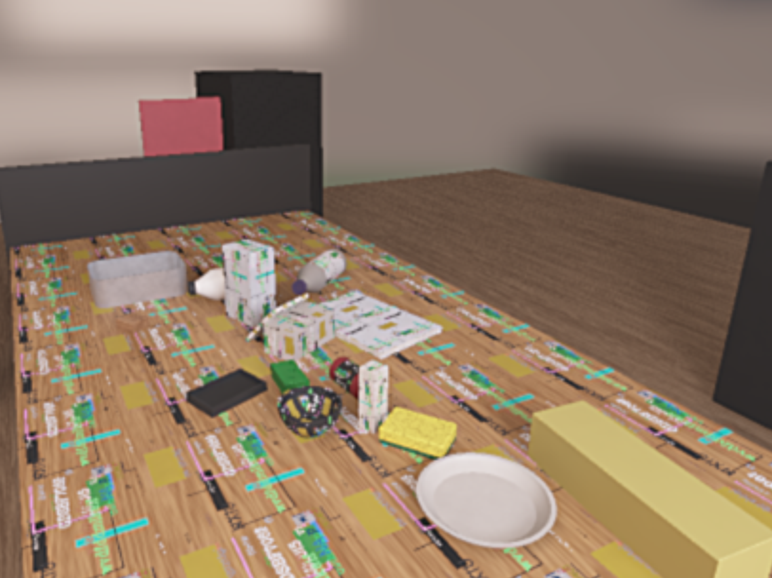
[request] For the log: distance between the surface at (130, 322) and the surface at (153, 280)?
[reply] around 15.7 cm
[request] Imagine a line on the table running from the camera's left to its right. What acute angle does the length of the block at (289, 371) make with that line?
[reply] around 62 deg
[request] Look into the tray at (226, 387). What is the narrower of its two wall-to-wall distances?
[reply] around 5.6 cm
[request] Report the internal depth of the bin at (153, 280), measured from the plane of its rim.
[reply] around 5.8 cm
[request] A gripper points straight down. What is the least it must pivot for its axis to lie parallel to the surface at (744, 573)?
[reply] around 0 deg
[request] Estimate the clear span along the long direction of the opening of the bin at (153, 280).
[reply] around 18.5 cm
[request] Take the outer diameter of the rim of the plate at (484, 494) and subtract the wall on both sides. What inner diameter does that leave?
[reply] around 14.2 cm
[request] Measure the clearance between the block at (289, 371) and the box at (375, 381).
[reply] around 11.0 cm
